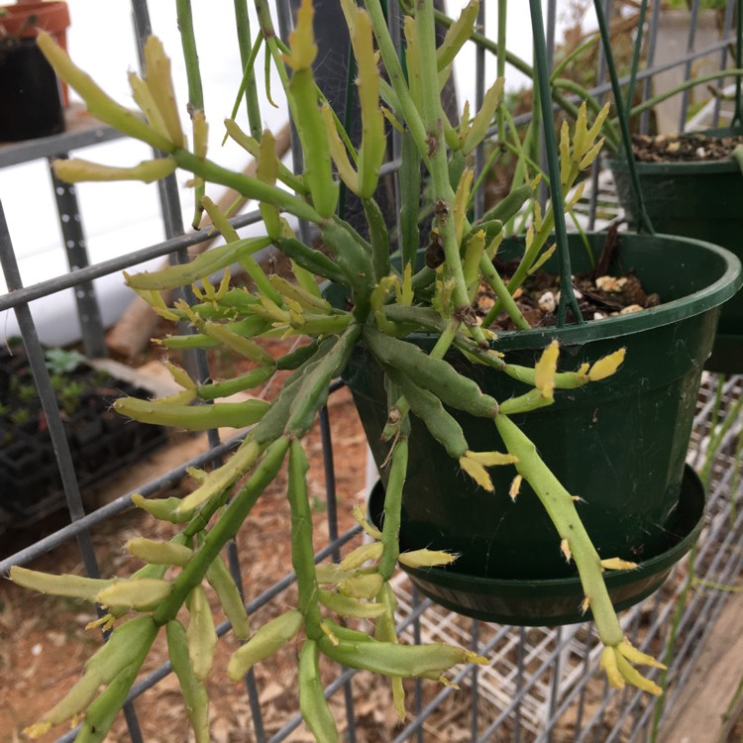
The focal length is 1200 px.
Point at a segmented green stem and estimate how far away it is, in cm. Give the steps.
Pixel: (565, 526)
Opposite edges: (505, 415), (620, 641)
Apparent span = √((620 − 505)² + (641 − 415)²) = 254 px
Real span ≈ 8.6 cm
Depth = focal length × real span / apparent span = 1200 × 8.6 / 254 = 40.6 cm
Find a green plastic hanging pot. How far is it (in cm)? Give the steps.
Pixel: (556, 590)
Opposite edges: (425, 593), (695, 540)
Apparent span = √((695 − 425)² + (593 − 540)²) = 275 px
Real span ≈ 12.2 cm
Depth = focal length × real span / apparent span = 1200 × 12.2 / 275 = 53.2 cm
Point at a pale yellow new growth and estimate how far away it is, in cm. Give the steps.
Pixel: (111, 171)
Opposite edges: (54, 171), (174, 169)
Apparent span = √((174 − 54)² + (171 − 169)²) = 120 px
Real span ≈ 3.6 cm
Depth = focal length × real span / apparent span = 1200 × 3.6 / 120 = 36.0 cm
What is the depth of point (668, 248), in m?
0.603
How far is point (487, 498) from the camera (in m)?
0.508
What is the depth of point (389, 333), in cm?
45.3
